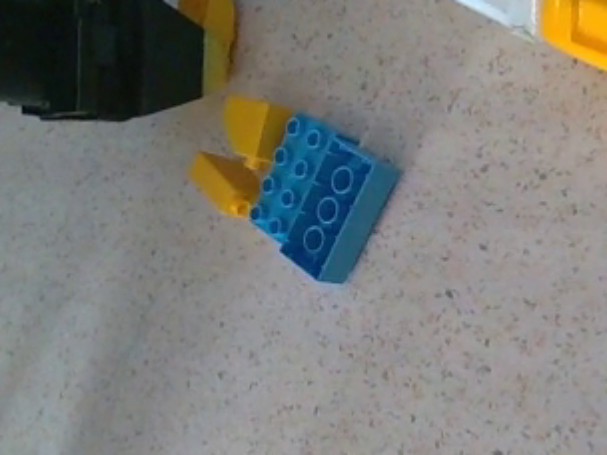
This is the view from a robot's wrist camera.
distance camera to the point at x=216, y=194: 16.5 inches.
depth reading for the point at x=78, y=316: 21.4 inches.
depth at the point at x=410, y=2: 15.3 inches.
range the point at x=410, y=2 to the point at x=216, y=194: 5.4 inches.
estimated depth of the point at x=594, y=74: 12.6 inches.
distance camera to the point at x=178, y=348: 18.6 inches.
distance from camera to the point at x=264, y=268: 17.0 inches.
